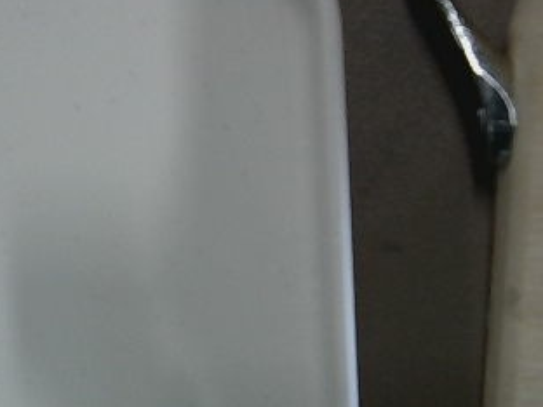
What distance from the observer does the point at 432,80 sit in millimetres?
136

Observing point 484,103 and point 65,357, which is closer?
point 484,103

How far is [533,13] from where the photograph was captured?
0.122 m

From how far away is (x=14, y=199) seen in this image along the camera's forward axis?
148 millimetres

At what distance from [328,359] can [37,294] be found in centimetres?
5.5

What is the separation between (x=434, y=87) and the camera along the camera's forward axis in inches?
5.38

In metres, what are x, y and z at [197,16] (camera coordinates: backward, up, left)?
(-0.139, 0.032, 0.013)

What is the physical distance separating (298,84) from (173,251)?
0.038 metres

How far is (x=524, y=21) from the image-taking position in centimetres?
12.4

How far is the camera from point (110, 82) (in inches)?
5.61

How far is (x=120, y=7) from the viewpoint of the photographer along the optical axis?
14.0 centimetres

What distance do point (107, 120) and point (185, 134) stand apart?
1.4 centimetres

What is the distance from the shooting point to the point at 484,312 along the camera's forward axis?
0.469ft

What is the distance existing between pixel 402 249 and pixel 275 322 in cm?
2.7

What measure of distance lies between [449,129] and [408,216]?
17 millimetres

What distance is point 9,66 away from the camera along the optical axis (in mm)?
144

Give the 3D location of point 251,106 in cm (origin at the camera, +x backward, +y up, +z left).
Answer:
(-14.1, 1.7, 0.3)

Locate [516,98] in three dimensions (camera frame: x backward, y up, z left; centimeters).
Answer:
(-12.6, 1.7, -3.9)

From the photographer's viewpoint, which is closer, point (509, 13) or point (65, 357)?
point (509, 13)
